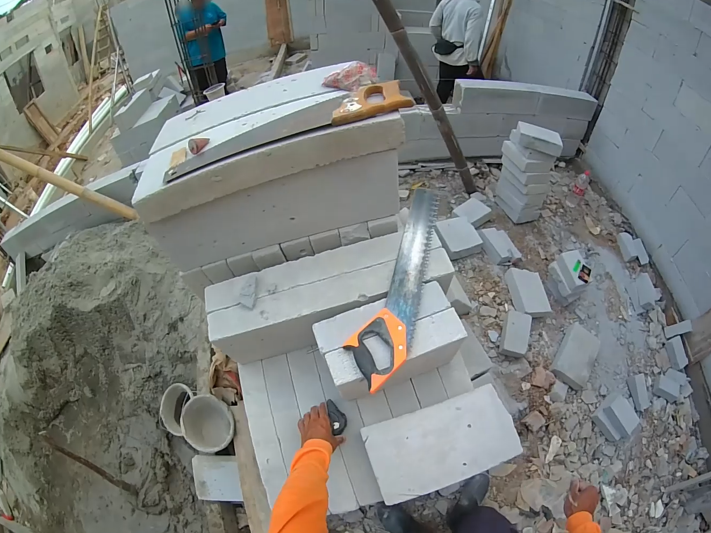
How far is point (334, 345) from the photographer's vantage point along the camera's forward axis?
65.9cm

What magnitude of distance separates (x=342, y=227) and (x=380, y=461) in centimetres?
55.8

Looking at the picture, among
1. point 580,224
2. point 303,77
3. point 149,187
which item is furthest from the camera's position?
point 580,224

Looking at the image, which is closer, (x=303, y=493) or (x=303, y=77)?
(x=303, y=493)

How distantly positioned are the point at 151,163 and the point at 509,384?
1.540 m

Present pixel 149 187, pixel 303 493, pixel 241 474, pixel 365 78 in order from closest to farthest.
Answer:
pixel 303 493 → pixel 149 187 → pixel 365 78 → pixel 241 474

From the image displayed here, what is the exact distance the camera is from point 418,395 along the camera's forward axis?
79.5 cm

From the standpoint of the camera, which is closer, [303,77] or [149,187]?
[149,187]

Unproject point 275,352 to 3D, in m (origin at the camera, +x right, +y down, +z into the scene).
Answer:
(-0.221, 0.232, 0.870)

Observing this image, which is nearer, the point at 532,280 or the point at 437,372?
the point at 437,372

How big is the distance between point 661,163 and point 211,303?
2.514 meters

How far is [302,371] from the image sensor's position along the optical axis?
0.845 meters

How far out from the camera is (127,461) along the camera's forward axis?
1274mm

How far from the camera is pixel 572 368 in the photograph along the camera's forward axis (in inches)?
50.73

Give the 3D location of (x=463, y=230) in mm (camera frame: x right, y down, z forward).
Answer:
(589, -202, 1739)

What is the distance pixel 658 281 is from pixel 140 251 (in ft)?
11.199

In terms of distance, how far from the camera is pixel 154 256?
5.812 ft

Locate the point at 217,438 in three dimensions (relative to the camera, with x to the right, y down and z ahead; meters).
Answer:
(-0.620, 0.728, 1.204)

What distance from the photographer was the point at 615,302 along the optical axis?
1.563m

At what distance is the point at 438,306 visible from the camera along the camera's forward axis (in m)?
0.701

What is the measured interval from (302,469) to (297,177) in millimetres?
564

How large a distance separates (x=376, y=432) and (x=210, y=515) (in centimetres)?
104.2

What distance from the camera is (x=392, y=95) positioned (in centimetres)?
61.3
